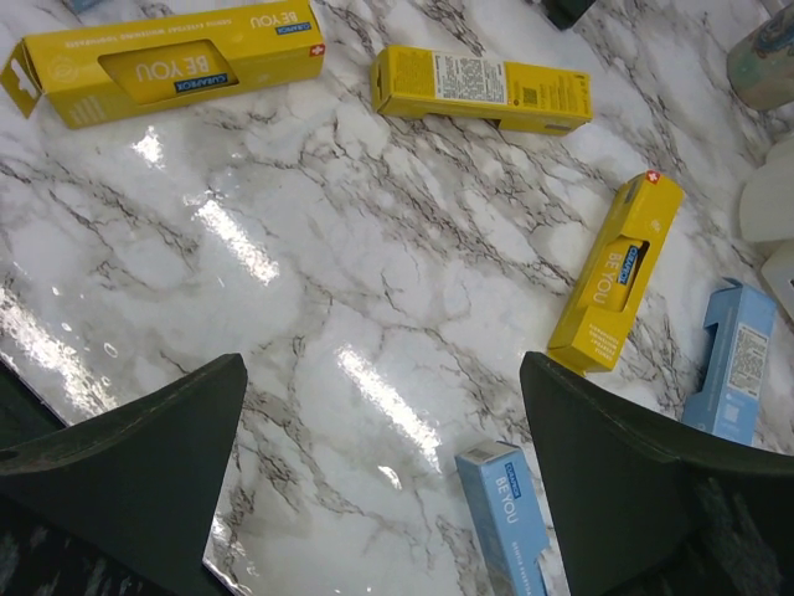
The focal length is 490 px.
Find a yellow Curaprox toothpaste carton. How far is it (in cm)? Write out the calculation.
Position in the image: (588, 338)
Edges: (587, 259), (645, 285)
Apparent size = sqrt((645 - 587)**2 + (285 - 259)**2) = 64 px
Real size ~ 4.5 cm
Distance = focal length * real size / apparent size = 490 * 4.5 / 64 = 34.5 cm
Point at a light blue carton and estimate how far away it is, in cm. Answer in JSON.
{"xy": [740, 316], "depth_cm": 38.7}
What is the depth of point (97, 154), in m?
0.290
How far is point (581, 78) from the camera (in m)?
0.364
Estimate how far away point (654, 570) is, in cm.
7.3
